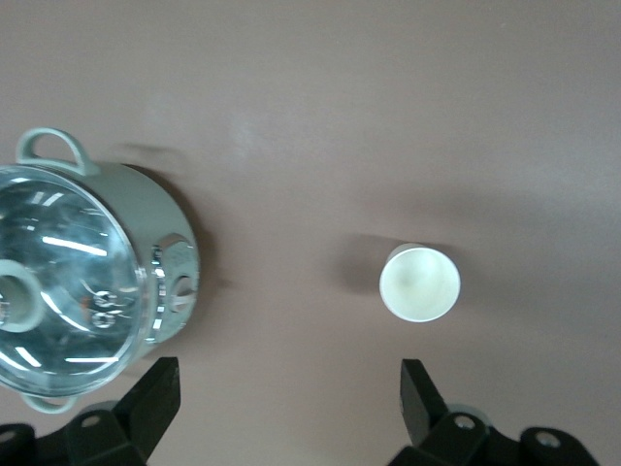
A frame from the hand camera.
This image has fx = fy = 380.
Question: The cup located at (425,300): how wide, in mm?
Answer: 78 mm

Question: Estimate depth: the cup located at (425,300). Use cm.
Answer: 39 cm

